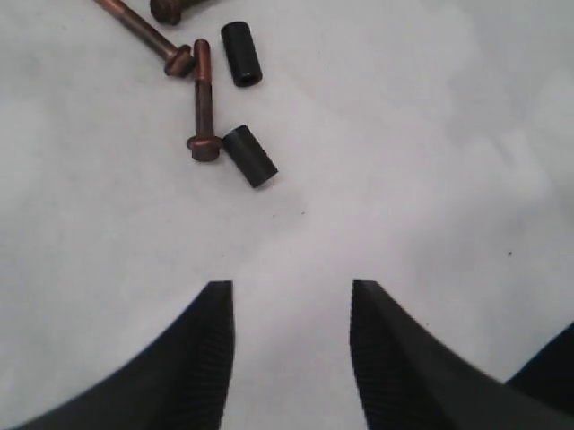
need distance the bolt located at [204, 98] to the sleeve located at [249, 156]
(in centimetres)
4.4 centimetres
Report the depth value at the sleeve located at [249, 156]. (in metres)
0.257 metres
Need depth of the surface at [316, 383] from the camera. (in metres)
0.252 metres
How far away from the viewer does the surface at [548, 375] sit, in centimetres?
30.2 centimetres
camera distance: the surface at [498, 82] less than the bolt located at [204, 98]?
nope
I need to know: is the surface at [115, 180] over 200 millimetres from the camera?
yep
